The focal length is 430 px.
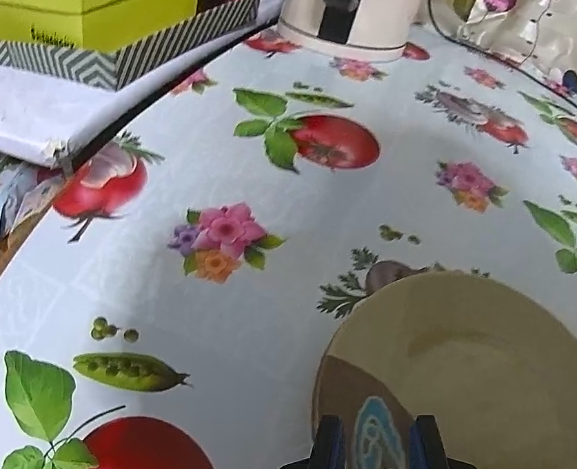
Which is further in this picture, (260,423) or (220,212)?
(220,212)

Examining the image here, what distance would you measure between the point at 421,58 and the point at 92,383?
0.462 meters

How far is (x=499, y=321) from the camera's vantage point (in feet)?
0.598

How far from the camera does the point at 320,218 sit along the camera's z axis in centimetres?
24.7

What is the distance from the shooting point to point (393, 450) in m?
0.137

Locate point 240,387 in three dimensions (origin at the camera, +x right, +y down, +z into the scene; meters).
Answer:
(-0.022, 0.065, 0.175)

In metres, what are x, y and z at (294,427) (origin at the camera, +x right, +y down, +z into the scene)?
(0.001, 0.080, 0.165)

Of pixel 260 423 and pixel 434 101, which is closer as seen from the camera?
pixel 260 423

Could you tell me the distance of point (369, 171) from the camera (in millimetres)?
283

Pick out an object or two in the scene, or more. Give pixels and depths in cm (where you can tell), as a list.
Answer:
- beige plate (501,397): 16.0 cm
- fruit-print tablecloth (211,149): 27.9 cm
- black cable (513,67)

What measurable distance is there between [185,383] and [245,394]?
27 millimetres

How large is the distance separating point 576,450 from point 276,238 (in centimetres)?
18.8

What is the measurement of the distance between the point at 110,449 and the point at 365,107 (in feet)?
0.996

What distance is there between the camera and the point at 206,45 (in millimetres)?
410

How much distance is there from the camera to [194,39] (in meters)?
0.384

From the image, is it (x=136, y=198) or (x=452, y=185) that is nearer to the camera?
(x=136, y=198)

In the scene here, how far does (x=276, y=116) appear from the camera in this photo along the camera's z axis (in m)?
0.314

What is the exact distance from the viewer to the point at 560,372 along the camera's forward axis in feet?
0.545
